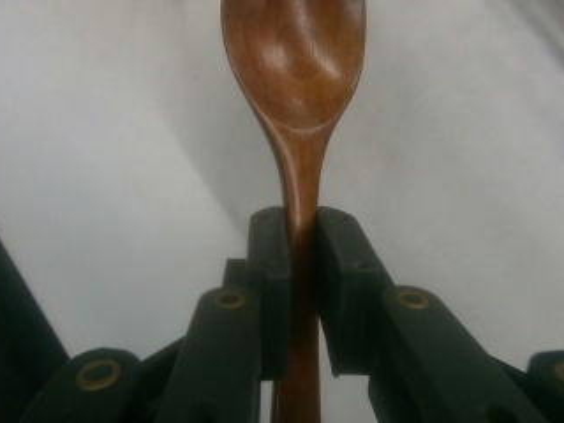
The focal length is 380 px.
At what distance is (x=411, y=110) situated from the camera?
0.166 meters

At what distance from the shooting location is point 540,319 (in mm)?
156

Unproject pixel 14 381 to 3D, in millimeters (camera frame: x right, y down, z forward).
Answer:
(-125, 80, 173)

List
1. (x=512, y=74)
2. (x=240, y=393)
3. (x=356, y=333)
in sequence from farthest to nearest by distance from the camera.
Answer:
(x=512, y=74), (x=356, y=333), (x=240, y=393)

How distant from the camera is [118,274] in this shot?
0.482 ft

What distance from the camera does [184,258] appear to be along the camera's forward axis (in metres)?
0.150

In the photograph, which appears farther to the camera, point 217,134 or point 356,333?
point 217,134

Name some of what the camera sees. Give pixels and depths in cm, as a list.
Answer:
- spoon (293, 53): 8.6 cm

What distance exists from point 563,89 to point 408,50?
0.070 m

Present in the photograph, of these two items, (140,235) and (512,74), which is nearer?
(140,235)

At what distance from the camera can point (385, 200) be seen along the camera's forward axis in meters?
0.159

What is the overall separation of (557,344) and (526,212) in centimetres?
5.3

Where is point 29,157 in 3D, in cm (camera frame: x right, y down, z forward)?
(-10.3, -2.2, 15.1)

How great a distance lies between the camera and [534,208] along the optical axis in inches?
6.41

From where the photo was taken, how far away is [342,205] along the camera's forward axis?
15.7 cm

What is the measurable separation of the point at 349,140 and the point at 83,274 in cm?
12.0

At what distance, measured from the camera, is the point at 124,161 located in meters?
0.154
